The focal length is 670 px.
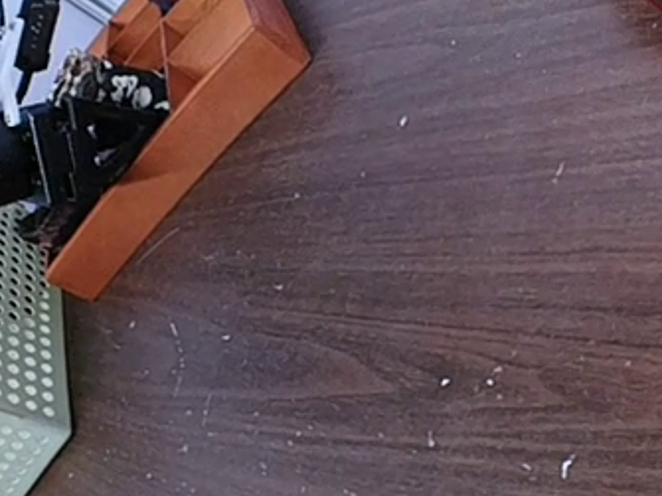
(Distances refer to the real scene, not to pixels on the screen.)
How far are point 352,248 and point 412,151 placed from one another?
58 mm

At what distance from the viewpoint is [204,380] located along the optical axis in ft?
1.28

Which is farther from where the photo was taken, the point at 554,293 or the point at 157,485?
the point at 157,485

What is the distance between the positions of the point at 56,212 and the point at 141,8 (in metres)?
0.32

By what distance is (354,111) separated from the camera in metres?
0.39

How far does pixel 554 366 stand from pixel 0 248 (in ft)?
1.65

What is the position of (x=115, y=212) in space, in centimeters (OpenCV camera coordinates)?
(-16.2, -2.7, 48.7)

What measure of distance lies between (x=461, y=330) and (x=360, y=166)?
12.6 centimetres

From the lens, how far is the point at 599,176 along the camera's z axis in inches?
10.17

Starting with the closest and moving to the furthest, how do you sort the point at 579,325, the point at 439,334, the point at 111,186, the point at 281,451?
1. the point at 579,325
2. the point at 439,334
3. the point at 281,451
4. the point at 111,186

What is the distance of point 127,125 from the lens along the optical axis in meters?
0.46

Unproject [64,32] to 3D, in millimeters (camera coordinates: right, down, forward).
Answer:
(-381, -302, 870)

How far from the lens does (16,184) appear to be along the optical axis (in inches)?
16.40

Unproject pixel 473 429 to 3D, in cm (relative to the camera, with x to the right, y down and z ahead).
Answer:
(5.5, 7.1, 25.2)

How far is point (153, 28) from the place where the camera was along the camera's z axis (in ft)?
2.09

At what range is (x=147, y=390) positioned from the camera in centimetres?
43.0

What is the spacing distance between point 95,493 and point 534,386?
33.0 centimetres

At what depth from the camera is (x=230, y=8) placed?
536 millimetres

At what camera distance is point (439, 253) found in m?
0.30

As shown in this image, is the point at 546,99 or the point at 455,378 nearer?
the point at 455,378

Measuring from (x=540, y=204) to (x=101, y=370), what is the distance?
355 mm

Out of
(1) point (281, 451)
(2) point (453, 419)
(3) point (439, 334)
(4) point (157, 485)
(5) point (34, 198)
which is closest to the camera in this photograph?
(2) point (453, 419)

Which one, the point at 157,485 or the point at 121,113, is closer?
the point at 157,485
